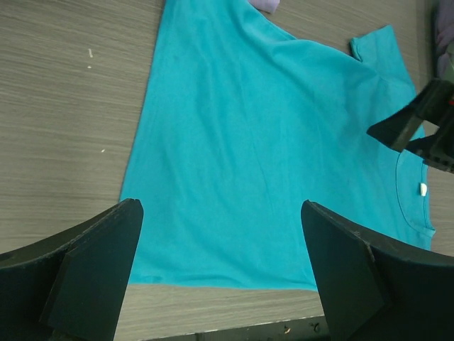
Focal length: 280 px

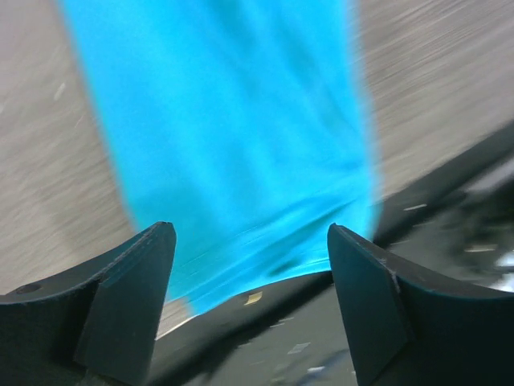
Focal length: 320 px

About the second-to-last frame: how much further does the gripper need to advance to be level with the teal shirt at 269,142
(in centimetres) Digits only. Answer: 22.0
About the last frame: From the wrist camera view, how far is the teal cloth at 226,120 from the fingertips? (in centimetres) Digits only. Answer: 9.4
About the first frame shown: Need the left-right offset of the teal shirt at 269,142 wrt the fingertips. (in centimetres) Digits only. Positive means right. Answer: 6.9
